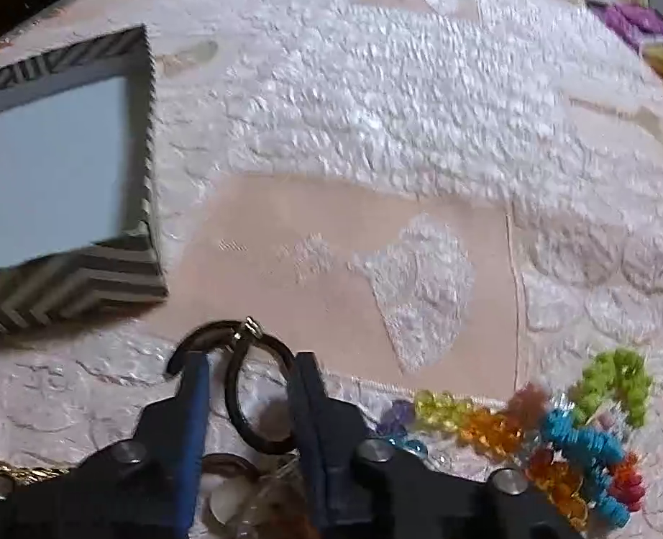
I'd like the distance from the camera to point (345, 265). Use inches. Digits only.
6.9
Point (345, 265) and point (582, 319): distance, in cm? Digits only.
10.2
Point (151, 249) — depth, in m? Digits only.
0.138
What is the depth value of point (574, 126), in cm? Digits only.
25.9
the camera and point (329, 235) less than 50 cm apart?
Yes.
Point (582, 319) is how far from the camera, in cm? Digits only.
16.1
